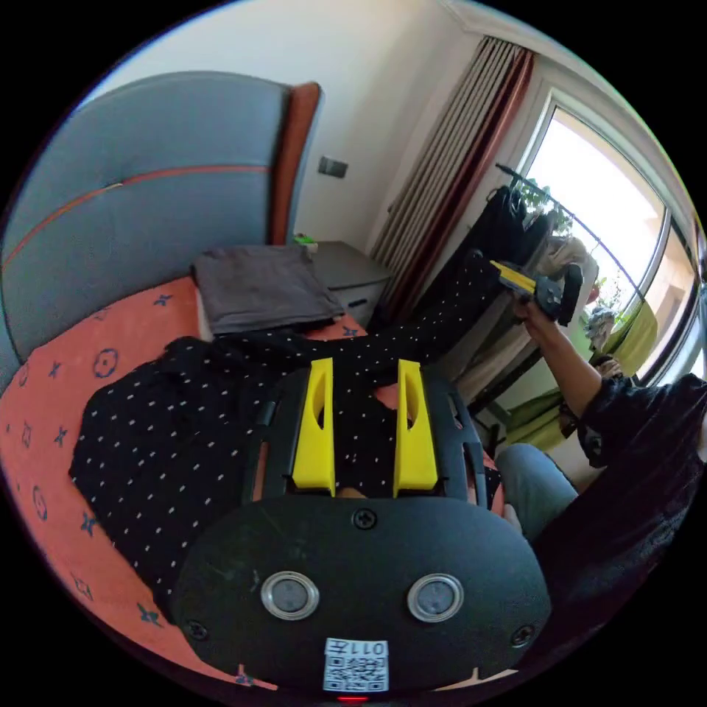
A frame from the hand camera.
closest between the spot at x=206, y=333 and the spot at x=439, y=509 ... spot at x=439, y=509
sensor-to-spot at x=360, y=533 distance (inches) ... 1.7
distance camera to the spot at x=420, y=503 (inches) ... 1.9
